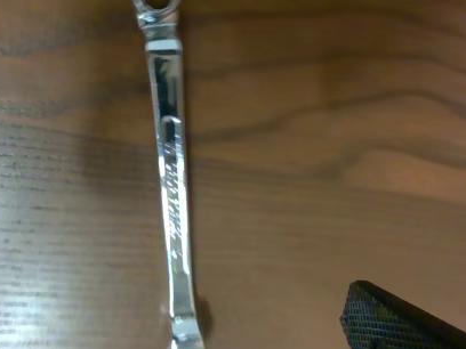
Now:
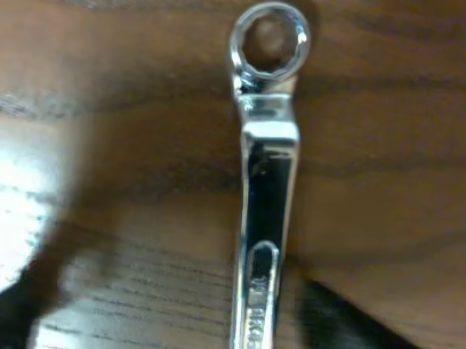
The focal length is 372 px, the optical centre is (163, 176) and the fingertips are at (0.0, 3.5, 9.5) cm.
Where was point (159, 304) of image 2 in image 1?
[111, 180]
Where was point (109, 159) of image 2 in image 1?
[64, 80]
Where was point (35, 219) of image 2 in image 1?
[17, 127]
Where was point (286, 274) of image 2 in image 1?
[189, 146]
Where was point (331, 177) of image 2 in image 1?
[209, 78]
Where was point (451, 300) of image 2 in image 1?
[295, 154]
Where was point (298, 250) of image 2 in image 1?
[194, 130]
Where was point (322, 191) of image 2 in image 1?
[204, 88]
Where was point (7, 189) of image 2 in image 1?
out of view
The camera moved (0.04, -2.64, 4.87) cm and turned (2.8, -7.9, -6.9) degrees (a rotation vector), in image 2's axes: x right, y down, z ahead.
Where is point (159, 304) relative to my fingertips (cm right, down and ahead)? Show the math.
In image 1: (111, 180)
Lens distortion: small
Corrected for the turn = (111, 180) rotated by (-2.8, 7.9, 6.9) degrees = (161, 195)
Shift in y = 195 - 304 = -109 px
Pixels from centre = 195 - 176 = 19 px
Depth = (focal length * move down - pixels from centre * move ahead) / shift = (372 * (-2.64) - 19 * 4.87) / (-109) = (-982.08 - 92.53) / (-109) = -1074.61 / (-109) = 9.9 cm
Right of the camera = (x - centre x) * depth / focal length = (159 - 163) * 9.9 / 372 = -0.1 cm
Down from the camera = (y - centre y) * depth / focal length = (304 - 176) * 9.9 / 372 = 3.4 cm
Offset = (right, down, depth) - fingertips = (-0.1, 3.4, 9.9) - (0.0, 3.5, 9.5) = (-0.1, -0.1, 0.4) cm
Is that point where the fingertips would close? yes
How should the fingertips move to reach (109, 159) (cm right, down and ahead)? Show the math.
In image 1: (64, 80)
Lens distortion: small
Corrected for the turn = (64, 80) rotated by (-2.8, 7.9, 6.9) degrees = (129, 93)
Shift in y = 93 - 159 = -66 px
Pixels from centre = 93 - 176 = -83 px
Depth = (focal length * move down - pixels from centre * move ahead) / shift = (372 * (-2.64) - (-83) * 4.87) / (-66) = (-982.08 - (-404.21)) / (-66) = -577.87 / (-66) = 8.8 cm
Right of the camera = (x - centre x) * depth / focal length = (109 - 163) * 8.8 / 372 = -1.3 cm
Down from the camera = (y - centre y) * depth / focal length = (159 - 176) * 8.8 / 372 = -0.4 cm
Offset = (right, down, depth) - fingertips = (-1.3, -0.4, 8.8) - (0.0, 3.5, 9.5) = (-1.3, -3.9, -0.7) cm
Is that point where the fingertips would close? no
